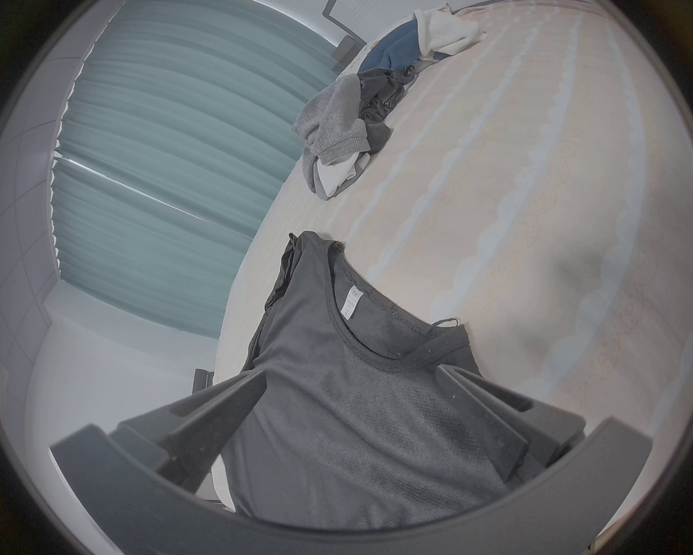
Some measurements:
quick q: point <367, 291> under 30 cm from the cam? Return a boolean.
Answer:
True
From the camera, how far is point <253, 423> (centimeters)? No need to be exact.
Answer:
27
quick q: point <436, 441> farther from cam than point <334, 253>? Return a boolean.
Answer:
False
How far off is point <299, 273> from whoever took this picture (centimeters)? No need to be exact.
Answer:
29
